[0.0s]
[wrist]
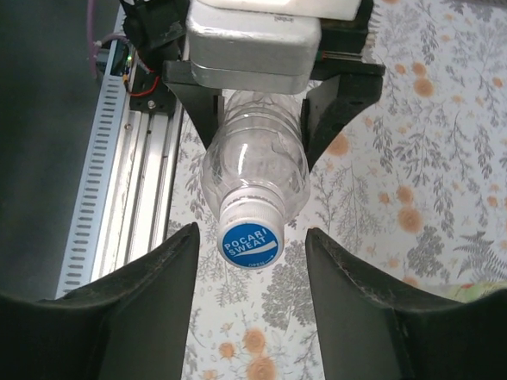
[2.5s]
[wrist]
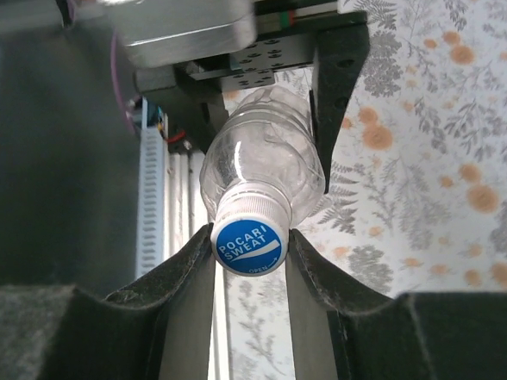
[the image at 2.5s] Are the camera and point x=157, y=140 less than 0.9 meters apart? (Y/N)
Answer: Y
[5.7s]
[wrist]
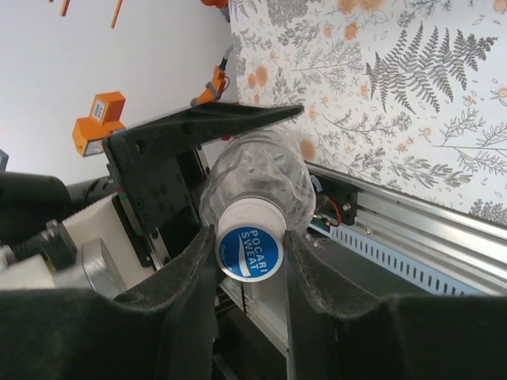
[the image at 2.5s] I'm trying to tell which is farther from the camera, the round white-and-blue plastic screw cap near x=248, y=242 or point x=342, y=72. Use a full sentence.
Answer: Of the pair the round white-and-blue plastic screw cap near x=248, y=242 and point x=342, y=72, the one farther out is point x=342, y=72.
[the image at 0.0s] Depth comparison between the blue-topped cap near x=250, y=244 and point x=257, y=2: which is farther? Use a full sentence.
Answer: Out of the blue-topped cap near x=250, y=244 and point x=257, y=2, the one further from the camera is the blue-topped cap near x=250, y=244.
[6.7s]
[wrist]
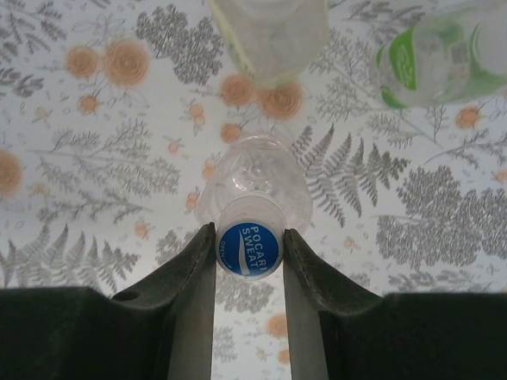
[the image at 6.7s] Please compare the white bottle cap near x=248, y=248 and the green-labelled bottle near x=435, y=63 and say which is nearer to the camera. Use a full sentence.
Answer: In the comparison between the white bottle cap near x=248, y=248 and the green-labelled bottle near x=435, y=63, the closer to the camera is the white bottle cap.
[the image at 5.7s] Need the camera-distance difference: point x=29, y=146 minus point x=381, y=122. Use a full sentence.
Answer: Measured from the camera, point x=29, y=146 sits behind point x=381, y=122 by 0.177 meters.
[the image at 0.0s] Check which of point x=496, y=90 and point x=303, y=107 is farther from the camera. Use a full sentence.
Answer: Of point x=496, y=90 and point x=303, y=107, the more remote from the camera is point x=496, y=90.
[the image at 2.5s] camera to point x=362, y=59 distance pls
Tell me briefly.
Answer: The image puts point x=362, y=59 at a depth of 0.146 meters.
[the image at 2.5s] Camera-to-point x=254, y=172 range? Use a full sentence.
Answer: Seen from the camera, point x=254, y=172 lies at a depth of 0.159 meters.
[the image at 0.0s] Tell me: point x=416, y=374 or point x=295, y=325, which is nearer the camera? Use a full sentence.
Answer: Out of point x=416, y=374 and point x=295, y=325, closest to the camera is point x=416, y=374.
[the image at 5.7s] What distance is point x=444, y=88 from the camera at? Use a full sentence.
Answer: Judging by eye, point x=444, y=88 is 0.376 meters from the camera.
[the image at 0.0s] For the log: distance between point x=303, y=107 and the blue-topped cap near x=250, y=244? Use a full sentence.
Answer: In the real scene, point x=303, y=107 and the blue-topped cap near x=250, y=244 are separated by 0.139 meters, point to point.
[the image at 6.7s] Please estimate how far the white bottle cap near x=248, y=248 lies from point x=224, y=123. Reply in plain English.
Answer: Straight-line distance, the white bottle cap near x=248, y=248 to point x=224, y=123: 0.213 meters.
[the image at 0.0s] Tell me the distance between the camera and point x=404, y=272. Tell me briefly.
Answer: Point x=404, y=272 sits 0.519 meters from the camera.
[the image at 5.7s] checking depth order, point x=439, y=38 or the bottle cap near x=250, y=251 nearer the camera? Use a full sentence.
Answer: Between point x=439, y=38 and the bottle cap near x=250, y=251, the one closer to the camera is the bottle cap near x=250, y=251.
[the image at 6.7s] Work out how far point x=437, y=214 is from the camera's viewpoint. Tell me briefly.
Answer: The camera sees point x=437, y=214 at a depth of 0.333 meters.
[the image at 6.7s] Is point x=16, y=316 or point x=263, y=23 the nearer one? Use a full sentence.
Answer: Between point x=263, y=23 and point x=16, y=316, the nearer to the camera turns out to be point x=16, y=316.
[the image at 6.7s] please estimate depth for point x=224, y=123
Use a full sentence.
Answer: Seen from the camera, point x=224, y=123 lies at a depth of 0.323 meters.
